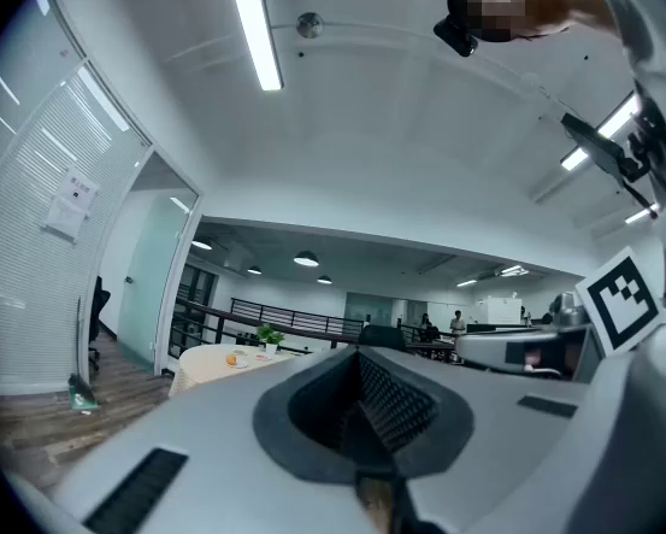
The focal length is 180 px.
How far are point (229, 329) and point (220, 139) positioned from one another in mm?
7332

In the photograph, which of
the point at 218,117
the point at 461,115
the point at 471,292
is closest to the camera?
the point at 461,115

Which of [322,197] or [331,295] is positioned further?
[331,295]

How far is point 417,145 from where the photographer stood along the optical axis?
86.82 inches

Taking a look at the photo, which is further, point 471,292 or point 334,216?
point 471,292

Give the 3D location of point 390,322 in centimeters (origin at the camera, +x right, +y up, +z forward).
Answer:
(242.3, -239.3, 731.8)

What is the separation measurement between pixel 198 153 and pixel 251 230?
4200mm

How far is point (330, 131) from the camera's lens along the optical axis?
2.32 metres

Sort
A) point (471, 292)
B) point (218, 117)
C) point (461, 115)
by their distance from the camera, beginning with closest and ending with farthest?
point (461, 115)
point (218, 117)
point (471, 292)

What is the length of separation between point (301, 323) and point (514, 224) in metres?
7.51

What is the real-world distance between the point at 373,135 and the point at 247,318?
117.56 inches

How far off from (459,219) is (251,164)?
3.14 metres

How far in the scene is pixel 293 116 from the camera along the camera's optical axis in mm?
2113

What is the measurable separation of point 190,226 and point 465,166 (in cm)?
413.6

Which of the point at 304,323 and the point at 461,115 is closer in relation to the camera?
the point at 461,115

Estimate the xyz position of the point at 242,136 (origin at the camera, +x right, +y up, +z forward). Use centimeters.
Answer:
(-155.7, 212.9, 247.5)

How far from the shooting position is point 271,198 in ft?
7.41

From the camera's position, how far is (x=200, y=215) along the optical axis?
2177 millimetres

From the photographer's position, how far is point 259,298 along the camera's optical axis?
7775 millimetres

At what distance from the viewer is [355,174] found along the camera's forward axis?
2276 mm

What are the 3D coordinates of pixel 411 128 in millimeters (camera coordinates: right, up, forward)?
(1066, 1959, 1999)

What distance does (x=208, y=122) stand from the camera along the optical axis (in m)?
1.77

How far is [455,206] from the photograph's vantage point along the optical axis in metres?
2.07
